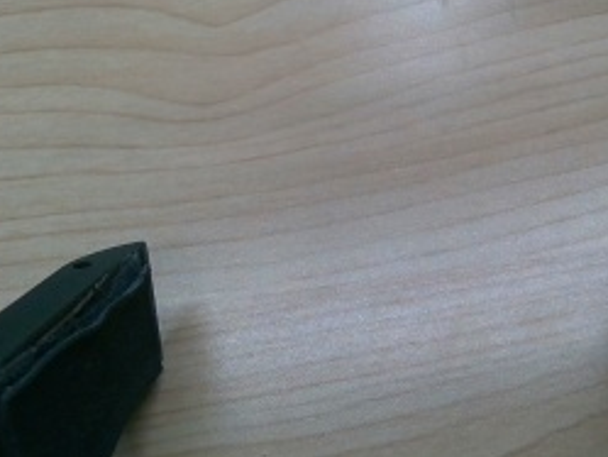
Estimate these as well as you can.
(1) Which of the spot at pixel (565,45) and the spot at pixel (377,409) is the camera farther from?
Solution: spot at pixel (565,45)
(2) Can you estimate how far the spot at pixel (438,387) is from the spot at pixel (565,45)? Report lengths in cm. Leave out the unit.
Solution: 8.8
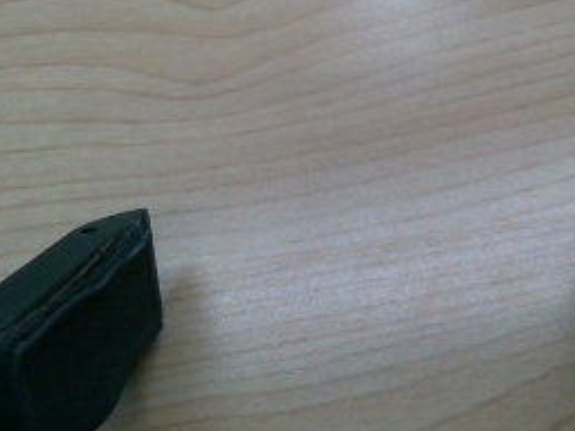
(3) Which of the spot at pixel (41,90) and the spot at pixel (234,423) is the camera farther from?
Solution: spot at pixel (41,90)
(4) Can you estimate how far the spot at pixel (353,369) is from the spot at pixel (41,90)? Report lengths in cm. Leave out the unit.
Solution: 10.1
